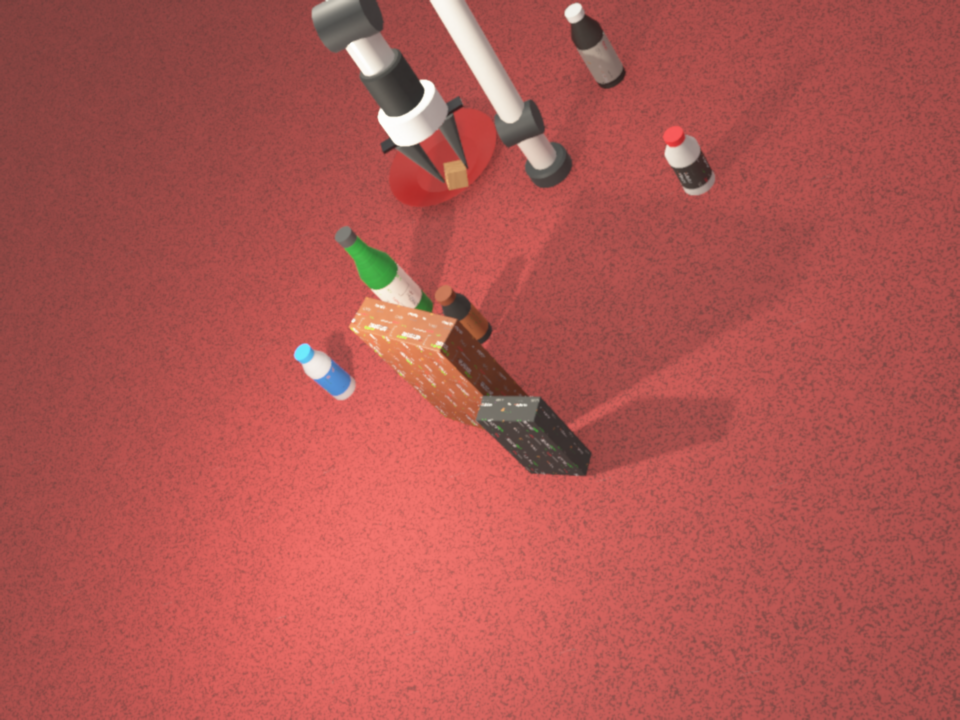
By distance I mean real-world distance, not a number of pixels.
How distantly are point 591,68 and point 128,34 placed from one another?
1.54 meters

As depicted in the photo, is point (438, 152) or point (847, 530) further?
point (438, 152)

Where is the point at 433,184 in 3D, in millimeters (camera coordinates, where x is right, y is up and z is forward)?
(-85, 321, 2154)

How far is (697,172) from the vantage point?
180.2cm

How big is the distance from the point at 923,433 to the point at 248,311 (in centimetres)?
126.7

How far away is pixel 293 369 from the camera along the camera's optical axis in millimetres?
2088

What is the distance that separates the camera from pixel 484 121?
7.052 ft

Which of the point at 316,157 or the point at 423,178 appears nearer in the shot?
the point at 423,178

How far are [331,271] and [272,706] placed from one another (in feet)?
2.64

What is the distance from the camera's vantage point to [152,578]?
1.99 metres

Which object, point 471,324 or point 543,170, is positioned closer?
point 471,324

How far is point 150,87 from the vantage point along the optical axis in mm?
2852

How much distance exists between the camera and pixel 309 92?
2.51 meters

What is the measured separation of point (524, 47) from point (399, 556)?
40.43 inches

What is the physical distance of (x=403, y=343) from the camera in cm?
159.5

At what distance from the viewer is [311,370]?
1922 millimetres

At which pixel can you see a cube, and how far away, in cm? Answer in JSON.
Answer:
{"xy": [455, 174], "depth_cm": 156.4}

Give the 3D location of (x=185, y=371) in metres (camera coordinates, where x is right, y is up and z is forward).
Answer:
(-0.559, -0.022, 2.232)
